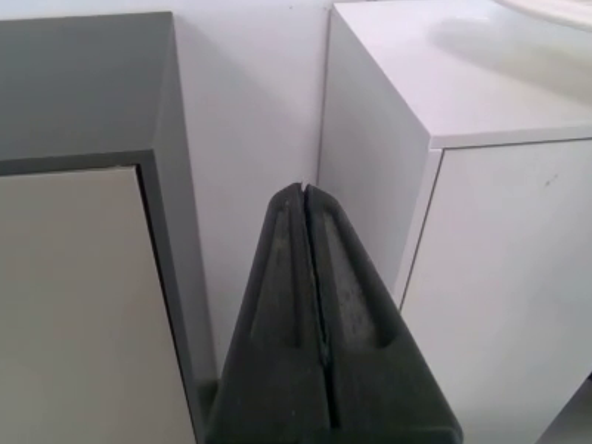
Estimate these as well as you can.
Input: Pixel 520,260 nearer to the lens than pixel 98,168?
Output: no
Input: Which is at less depth: pixel 239,46 or pixel 462,263?
Output: pixel 462,263
Input: Estimate depth: pixel 52,348.
Output: approximately 442 mm
Input: Is it pixel 260,40 or pixel 577,127 that's farther from the camera?
Output: pixel 260,40
Input: how far is it pixel 462,263 to pixel 577,127
Output: approximately 138 mm
Input: Distance, pixel 52,348 to pixel 260,40?
Output: approximately 380 mm
